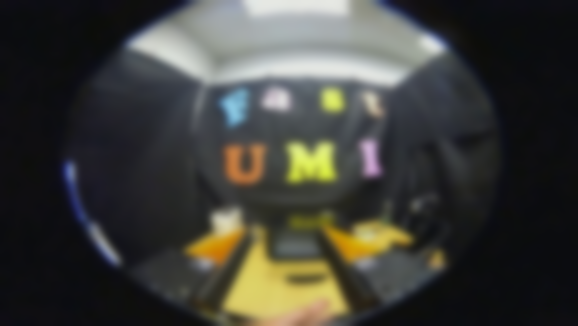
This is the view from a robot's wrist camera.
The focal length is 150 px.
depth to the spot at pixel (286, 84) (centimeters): 103.4
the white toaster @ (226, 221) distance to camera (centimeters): 60.9
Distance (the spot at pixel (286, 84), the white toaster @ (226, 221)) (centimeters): 120.7
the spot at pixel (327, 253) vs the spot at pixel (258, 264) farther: spot at pixel (258, 264)
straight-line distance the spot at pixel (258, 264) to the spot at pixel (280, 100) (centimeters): 116.2
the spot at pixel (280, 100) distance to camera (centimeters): 101.3
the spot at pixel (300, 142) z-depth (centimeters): 97.3
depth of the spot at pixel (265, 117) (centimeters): 99.9
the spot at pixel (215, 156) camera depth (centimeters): 95.4
